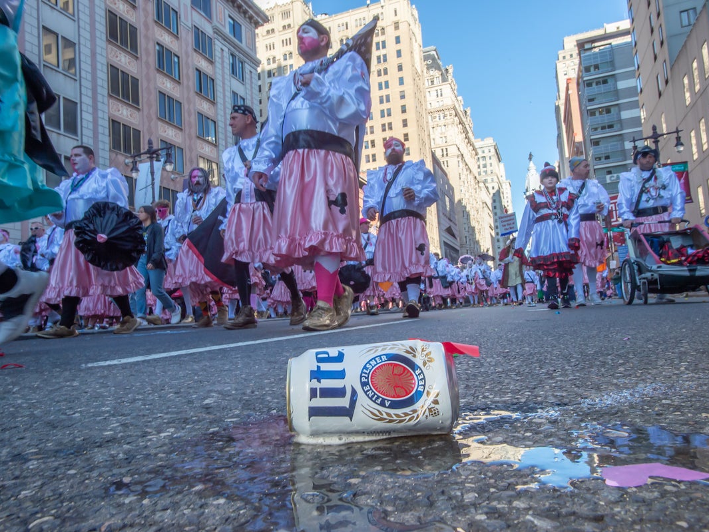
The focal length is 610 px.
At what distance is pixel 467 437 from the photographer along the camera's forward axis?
108 centimetres

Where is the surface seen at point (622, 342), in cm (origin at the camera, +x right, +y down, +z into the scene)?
(111, 32, 253)

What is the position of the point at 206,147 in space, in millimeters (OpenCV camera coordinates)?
(-7293, -5846, 29816)

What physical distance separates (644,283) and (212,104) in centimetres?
2728

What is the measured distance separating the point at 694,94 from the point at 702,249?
24475 mm

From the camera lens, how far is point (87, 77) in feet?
73.2

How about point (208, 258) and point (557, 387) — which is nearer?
point (557, 387)

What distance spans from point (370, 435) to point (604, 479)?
0.41m

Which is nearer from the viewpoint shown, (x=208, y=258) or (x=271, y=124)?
(x=271, y=124)

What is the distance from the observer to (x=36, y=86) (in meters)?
3.37

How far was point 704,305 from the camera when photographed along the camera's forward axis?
5.88m

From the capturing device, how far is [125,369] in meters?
2.30

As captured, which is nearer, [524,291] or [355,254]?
[355,254]

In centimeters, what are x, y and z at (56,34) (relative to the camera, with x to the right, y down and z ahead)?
(-1043, -812, 2110)

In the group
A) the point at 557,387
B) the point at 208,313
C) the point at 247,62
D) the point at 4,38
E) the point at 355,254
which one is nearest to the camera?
the point at 557,387

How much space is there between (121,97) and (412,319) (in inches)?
836

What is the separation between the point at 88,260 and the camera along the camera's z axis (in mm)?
5593

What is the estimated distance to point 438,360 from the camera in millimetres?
1127

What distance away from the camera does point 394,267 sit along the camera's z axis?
310 inches

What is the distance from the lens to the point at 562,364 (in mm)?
1960

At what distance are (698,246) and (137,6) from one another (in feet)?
83.7

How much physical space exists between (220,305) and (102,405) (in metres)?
6.63

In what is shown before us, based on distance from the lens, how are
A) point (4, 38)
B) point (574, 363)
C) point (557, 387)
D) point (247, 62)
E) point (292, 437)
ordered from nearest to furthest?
1. point (292, 437)
2. point (557, 387)
3. point (574, 363)
4. point (4, 38)
5. point (247, 62)
